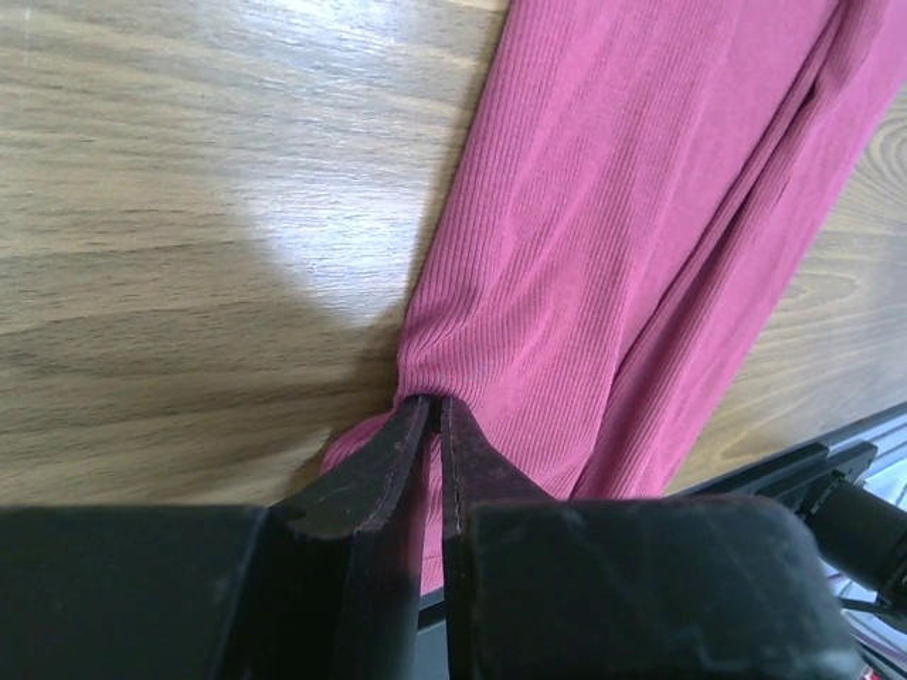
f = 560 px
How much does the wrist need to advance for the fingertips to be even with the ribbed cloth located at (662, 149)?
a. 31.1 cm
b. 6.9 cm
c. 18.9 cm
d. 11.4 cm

b

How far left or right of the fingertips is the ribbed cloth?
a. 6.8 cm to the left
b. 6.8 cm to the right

b

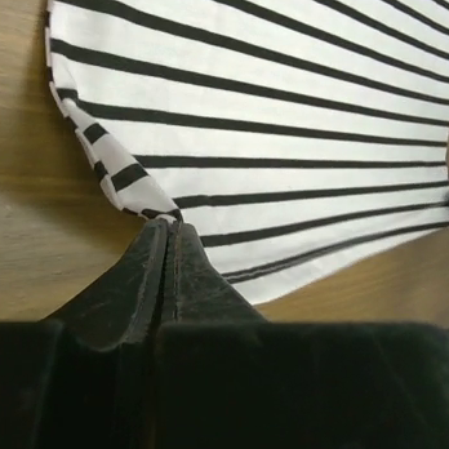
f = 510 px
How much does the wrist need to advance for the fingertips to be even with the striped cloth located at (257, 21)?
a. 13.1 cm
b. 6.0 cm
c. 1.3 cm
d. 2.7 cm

a

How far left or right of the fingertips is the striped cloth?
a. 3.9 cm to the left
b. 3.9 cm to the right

b

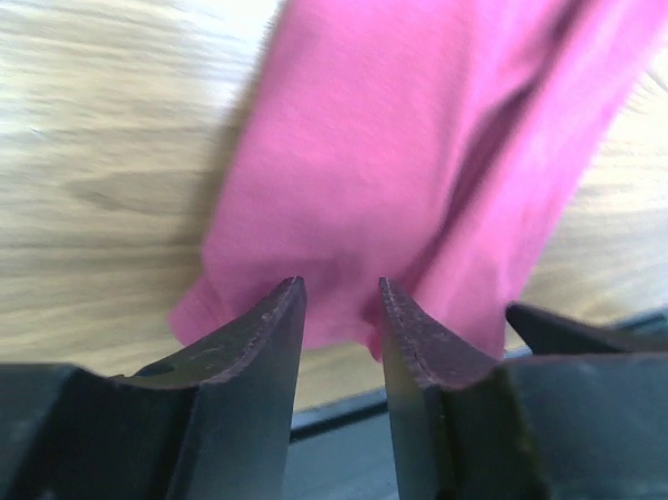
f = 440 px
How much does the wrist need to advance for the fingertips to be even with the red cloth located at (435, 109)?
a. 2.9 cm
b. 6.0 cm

b

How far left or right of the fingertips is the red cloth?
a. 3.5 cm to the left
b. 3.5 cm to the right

b

